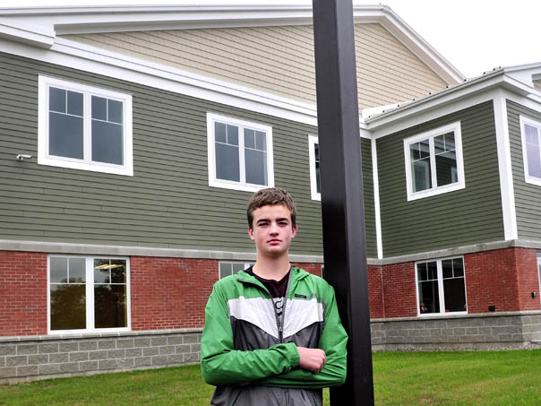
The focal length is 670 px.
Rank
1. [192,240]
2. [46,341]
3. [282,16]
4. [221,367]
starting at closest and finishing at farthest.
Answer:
[221,367], [46,341], [192,240], [282,16]

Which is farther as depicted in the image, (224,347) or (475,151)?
(475,151)

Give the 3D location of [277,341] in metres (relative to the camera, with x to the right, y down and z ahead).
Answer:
(0.02, 0.50, 2.46)

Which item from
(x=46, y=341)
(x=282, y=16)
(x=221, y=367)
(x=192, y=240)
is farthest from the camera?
(x=282, y=16)

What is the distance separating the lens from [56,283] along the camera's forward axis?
40.0 ft

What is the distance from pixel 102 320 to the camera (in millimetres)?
12559

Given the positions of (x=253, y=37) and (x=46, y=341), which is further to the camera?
(x=253, y=37)

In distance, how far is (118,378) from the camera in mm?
11318

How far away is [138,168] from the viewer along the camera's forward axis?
13.6 m

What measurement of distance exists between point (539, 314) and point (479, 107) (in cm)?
482

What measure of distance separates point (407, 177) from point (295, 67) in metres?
3.97

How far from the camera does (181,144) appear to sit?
14326 mm

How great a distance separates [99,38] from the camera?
534 inches

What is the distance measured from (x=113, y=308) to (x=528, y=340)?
8.60 m

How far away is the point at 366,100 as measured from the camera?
1888cm

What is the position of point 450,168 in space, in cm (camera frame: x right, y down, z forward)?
(430, -81, 1596)

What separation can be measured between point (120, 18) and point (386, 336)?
9.83 metres

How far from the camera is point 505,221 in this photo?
14.7 meters

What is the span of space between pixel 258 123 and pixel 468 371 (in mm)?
7784

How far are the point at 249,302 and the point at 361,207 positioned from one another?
1.77 ft

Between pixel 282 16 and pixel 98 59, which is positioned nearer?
pixel 98 59

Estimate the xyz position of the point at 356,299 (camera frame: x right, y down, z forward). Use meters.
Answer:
(0.30, 0.34, 2.37)

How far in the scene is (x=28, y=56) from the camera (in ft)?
40.5
